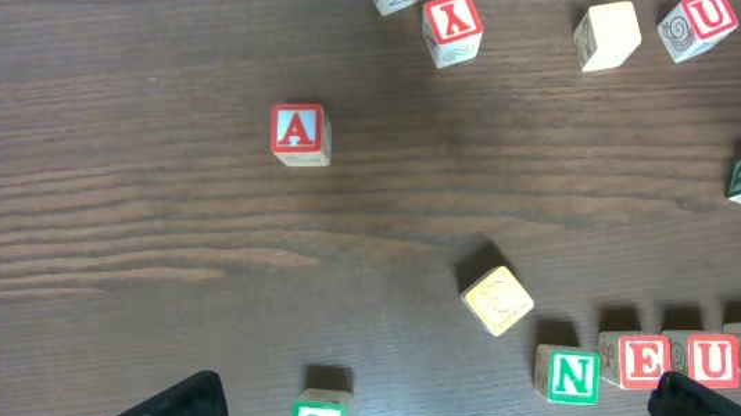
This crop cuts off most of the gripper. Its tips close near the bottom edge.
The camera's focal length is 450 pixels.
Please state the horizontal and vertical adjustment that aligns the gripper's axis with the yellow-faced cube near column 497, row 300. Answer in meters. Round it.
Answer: right by 0.04 / down by 0.07
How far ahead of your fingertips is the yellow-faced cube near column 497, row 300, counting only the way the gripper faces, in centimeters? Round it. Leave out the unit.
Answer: 15
